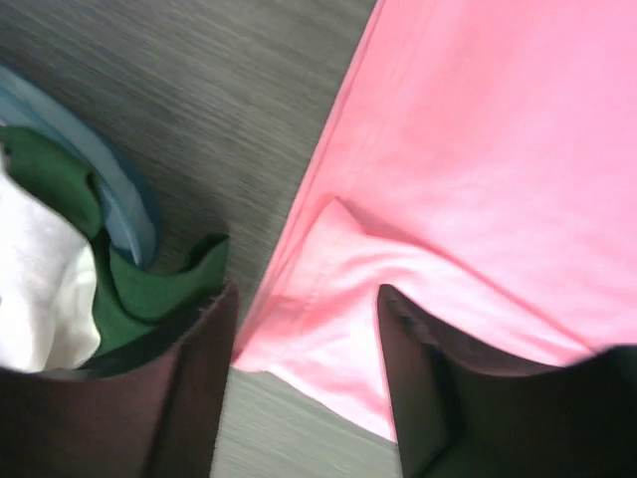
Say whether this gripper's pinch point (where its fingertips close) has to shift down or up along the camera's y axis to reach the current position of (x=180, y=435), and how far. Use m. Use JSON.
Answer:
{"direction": "down", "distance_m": 0.023}

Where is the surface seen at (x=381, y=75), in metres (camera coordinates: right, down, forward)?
(0.032, -0.085, 0.199)

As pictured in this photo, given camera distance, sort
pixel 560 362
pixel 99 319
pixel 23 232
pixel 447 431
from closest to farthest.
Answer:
pixel 447 431 < pixel 23 232 < pixel 99 319 < pixel 560 362

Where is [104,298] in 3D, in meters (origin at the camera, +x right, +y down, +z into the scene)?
(-0.097, 0.026, 0.174)

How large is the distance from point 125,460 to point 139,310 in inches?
4.93

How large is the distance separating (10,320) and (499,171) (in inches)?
9.40

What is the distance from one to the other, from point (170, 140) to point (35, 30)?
93 millimetres

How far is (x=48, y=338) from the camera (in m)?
0.167

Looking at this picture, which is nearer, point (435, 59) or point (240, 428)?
point (435, 59)

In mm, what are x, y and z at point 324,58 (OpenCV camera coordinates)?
(3, -94, 200)

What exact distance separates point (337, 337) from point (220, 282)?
0.284 ft

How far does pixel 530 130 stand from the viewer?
0.651 ft

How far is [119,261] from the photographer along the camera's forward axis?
0.557 feet

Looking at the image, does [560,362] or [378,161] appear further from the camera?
[560,362]

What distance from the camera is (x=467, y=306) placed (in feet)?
0.791

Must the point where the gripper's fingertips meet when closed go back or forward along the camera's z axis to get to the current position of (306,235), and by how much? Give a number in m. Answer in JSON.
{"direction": "forward", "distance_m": 0.089}

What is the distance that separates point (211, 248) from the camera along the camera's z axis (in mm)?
225

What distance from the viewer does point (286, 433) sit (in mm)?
306

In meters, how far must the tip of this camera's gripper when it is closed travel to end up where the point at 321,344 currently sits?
0.130

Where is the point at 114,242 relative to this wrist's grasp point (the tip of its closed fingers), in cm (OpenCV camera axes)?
(-8.7, -1.8, 2.2)

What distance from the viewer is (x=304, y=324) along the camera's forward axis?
26.4cm

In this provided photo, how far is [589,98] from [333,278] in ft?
0.542

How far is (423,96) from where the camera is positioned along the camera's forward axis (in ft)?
0.655

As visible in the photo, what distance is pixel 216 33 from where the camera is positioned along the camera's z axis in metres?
0.203

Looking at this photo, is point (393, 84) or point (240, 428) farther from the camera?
point (240, 428)

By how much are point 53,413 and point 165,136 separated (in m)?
0.207

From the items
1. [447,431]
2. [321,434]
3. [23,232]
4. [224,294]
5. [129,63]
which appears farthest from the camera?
[321,434]
